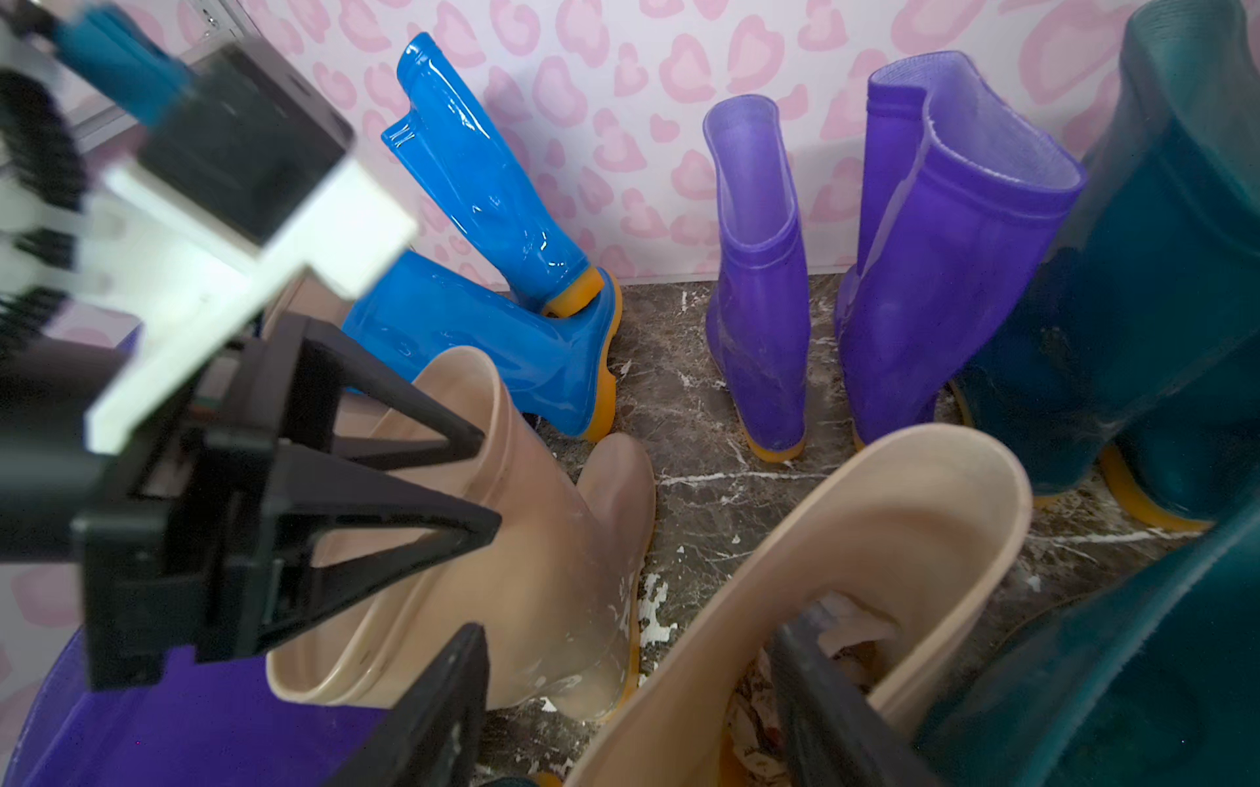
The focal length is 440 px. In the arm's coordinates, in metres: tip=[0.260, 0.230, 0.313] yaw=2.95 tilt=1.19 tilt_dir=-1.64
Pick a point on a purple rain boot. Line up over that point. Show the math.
Purple rain boot: at (758, 307)
Spot straight below the gripper: (671, 683)
Offset right in the picture ≈ 0.056 m
Offset up in the picture ≈ 0.185 m
Picture right, in the arm's axes = (cos(yaw), sin(yaw)) = (cos(2.95), sin(2.95)) = (-0.982, 0.190)
Picture up, in the arm's axes = (-sin(yaw), cos(yaw)) = (-0.190, -0.982)
Move = offset right × picture right + offset up × picture up = 0.056 × (-0.982, 0.190) + 0.185 × (-0.190, -0.982) = (-0.090, -0.171) m
Goal = tip + move = (0.260, 0.230) + (-0.090, -0.171) = (0.170, 0.059) m
Length of the move = √((-0.090)² + (-0.171)²) = 0.193 m
Already lined up (within 0.02 m)? 0.193 ≥ 0.02, so no
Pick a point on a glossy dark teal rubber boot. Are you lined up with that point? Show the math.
Glossy dark teal rubber boot: at (1135, 309)
Spot straight below the gripper: (671, 683)
Offset right in the picture ≈ 0.219 m
Offset up in the picture ≈ 0.141 m
Picture right, in the arm's axes = (cos(yaw), sin(yaw)) = (cos(2.95), sin(2.95)) = (-0.982, 0.190)
Picture up, in the arm's axes = (-sin(yaw), cos(yaw)) = (-0.190, -0.982)
Move = offset right × picture right + offset up × picture up = 0.219 × (-0.982, 0.190) + 0.141 × (-0.190, -0.982) = (-0.242, -0.097) m
Goal = tip + move = (0.260, 0.230) + (-0.242, -0.097) = (0.018, 0.133) m
Length of the move = √((-0.242)² + (-0.097)²) = 0.261 m
Lined up (within 0.02 m)? 0.261 ≥ 0.02, so no
